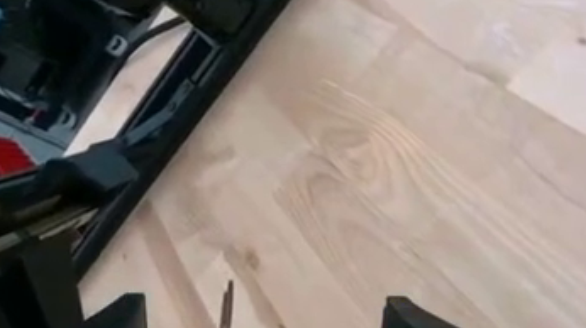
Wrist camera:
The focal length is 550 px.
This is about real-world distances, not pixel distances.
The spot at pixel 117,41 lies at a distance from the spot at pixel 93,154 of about 249 centimetres.
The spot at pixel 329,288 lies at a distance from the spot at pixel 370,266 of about 3 centimetres.
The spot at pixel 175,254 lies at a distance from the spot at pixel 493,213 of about 25 centimetres.
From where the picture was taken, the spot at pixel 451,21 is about 36 centimetres away.
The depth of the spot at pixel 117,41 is 250 centimetres.
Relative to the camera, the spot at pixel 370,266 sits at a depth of 33 centimetres.
